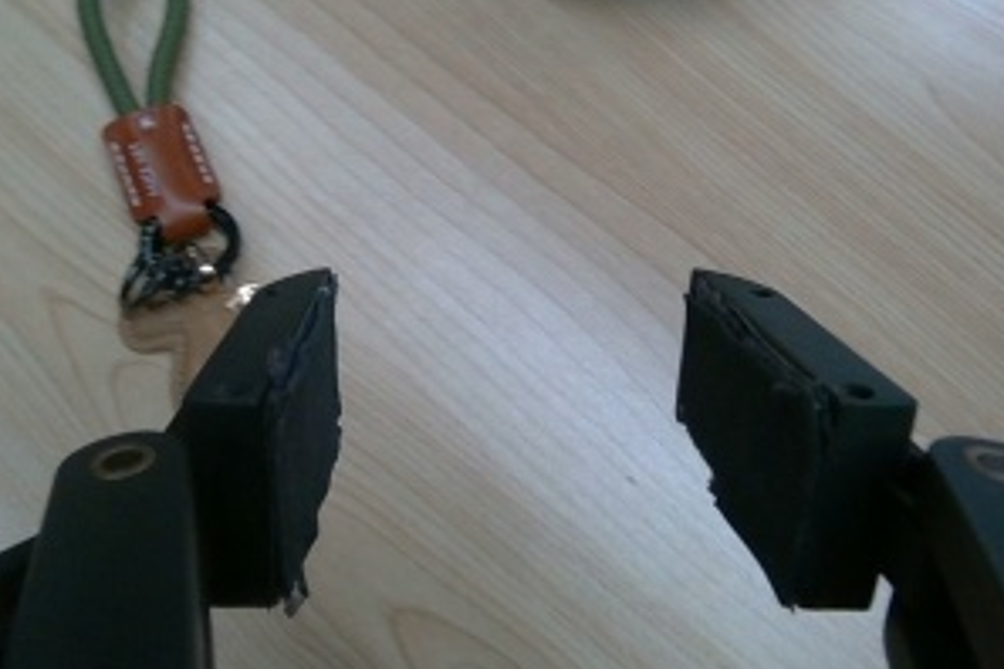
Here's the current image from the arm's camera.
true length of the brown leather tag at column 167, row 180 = 40 mm.
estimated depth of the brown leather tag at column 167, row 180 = 207 mm.
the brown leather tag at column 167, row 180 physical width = 24 mm.
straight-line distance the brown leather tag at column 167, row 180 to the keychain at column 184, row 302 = 35 mm.
